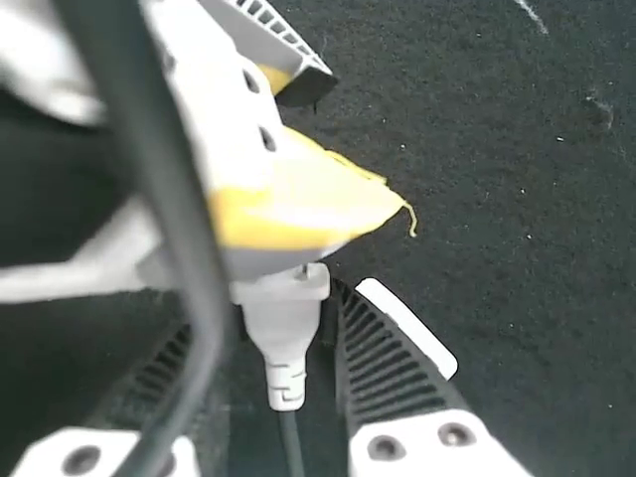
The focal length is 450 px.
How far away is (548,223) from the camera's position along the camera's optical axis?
22.7 centimetres

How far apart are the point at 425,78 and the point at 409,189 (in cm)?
6.4

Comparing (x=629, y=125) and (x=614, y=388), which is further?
(x=629, y=125)

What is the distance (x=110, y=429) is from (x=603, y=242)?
0.241 metres

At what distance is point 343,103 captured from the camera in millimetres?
221

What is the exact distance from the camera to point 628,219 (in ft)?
0.785

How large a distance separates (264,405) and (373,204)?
0.112 meters

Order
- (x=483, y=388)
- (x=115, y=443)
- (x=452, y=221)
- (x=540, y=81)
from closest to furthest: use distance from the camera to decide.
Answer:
(x=115, y=443), (x=483, y=388), (x=452, y=221), (x=540, y=81)

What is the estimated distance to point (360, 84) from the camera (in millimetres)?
226

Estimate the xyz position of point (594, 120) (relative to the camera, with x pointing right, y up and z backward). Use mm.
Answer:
(158, 62, -254)

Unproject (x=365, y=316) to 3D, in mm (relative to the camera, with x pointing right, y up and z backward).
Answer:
(13, -21, -113)

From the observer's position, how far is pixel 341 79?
0.224 m

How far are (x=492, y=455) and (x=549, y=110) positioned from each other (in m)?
0.227

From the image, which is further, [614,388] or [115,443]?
[614,388]

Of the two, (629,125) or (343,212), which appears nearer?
(343,212)

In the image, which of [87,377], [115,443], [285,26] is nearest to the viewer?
[115,443]

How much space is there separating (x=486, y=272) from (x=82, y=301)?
0.569 ft

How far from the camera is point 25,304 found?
0.551 ft

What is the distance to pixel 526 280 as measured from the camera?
0.215 metres

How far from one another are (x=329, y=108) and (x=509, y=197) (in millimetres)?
100

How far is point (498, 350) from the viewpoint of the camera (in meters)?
0.202

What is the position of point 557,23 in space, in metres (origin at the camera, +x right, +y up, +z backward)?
(0.146, 0.124, -0.269)

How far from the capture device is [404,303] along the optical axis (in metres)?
0.199
